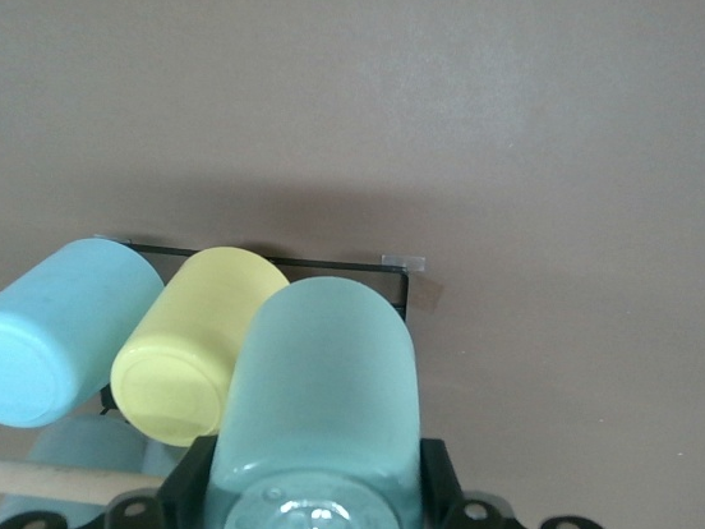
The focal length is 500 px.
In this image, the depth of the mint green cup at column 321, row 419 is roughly 4.9 in.
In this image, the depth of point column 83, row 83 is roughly 13.1 in.
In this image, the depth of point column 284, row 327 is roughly 6.7 in.
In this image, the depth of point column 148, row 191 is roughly 13.8 in.
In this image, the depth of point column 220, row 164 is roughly 13.4 in.
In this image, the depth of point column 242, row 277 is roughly 9.5 in.
